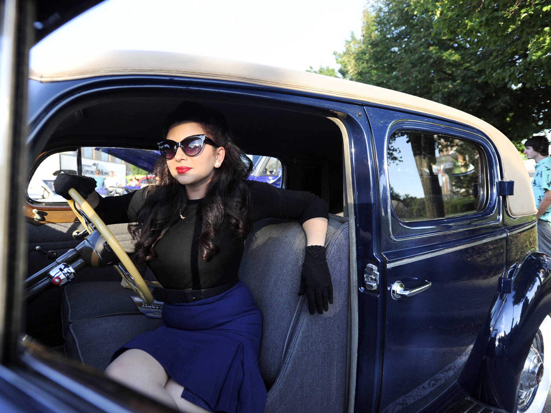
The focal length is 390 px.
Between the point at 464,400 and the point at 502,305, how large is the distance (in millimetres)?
526

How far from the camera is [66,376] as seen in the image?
63 centimetres

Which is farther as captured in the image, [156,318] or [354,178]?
[156,318]

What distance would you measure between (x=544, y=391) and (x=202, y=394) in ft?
7.29

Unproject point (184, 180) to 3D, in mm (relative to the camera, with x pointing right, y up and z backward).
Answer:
(-392, 114, -1662)

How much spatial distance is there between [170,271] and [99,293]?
126 cm

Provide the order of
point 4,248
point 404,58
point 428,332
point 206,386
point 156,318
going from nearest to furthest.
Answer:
1. point 4,248
2. point 206,386
3. point 428,332
4. point 156,318
5. point 404,58

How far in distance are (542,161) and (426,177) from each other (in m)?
3.82

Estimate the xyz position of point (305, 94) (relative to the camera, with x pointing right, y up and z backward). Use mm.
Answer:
(108, 407, -1413)

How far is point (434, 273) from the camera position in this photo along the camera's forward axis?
170 cm

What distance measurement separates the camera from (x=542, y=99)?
870 centimetres

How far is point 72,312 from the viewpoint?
2261mm

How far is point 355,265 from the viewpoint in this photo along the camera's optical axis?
1.54m

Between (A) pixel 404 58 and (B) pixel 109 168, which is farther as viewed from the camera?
(A) pixel 404 58

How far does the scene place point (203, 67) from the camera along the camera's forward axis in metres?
1.23

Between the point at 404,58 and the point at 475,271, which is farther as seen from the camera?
the point at 404,58

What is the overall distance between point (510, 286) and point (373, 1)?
13.2 meters

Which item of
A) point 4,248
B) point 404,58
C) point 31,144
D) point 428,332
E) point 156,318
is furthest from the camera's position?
point 404,58

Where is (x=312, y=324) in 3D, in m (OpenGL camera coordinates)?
(0.15, -0.47, -1.53)

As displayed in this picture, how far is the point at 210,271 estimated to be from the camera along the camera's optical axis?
64.2 inches

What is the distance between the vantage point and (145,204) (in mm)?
1828

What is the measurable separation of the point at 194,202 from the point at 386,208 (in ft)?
2.76

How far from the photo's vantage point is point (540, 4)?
532 centimetres
